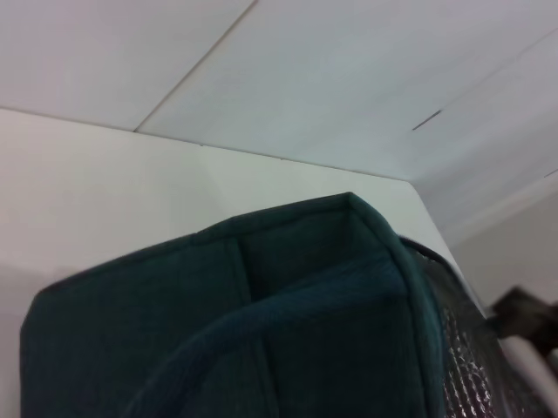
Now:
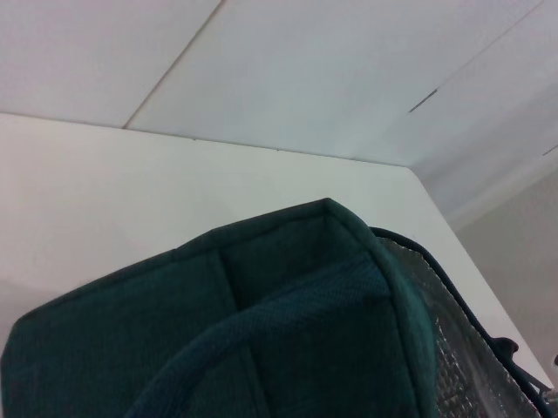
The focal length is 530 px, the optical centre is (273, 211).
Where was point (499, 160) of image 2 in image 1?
[499, 180]
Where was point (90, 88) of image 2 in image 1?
[105, 93]
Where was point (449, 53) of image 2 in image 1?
[455, 77]
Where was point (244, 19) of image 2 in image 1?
[258, 37]
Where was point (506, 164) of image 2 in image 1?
[507, 183]
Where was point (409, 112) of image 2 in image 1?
[412, 130]
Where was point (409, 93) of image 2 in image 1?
[413, 112]
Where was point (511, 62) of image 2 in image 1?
[515, 88]
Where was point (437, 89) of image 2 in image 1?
[441, 110]
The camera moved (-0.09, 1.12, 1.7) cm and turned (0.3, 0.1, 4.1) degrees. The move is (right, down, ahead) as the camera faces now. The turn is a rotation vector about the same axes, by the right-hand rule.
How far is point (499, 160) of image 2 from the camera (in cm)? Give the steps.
In image 1: (499, 180)
Lens distortion: small
With the camera's turn undone = (499, 180) rotated by (-0.3, -0.1, -4.1) degrees = (495, 167)
Shift in y = 167 - 160 = 7 px, too small to triangulate
Estimated depth ≈ 110.2 cm
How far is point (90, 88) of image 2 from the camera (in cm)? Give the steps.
In image 1: (105, 93)
Lens distortion: small
With the camera's turn undone = (105, 93) rotated by (-0.3, -0.1, -4.1) degrees = (96, 108)
Shift in y = 108 - 88 = 20 px
Pixels from centre = 108 - 211 = -103 px
Depth = (focal length · move down - pixels from centre · move ahead) / shift = (530 · 1.12 - (-103) · 1.7) / 20 = (593.6 - (-175.1)) / 20 = 768.7 / 20 = 38.4 cm
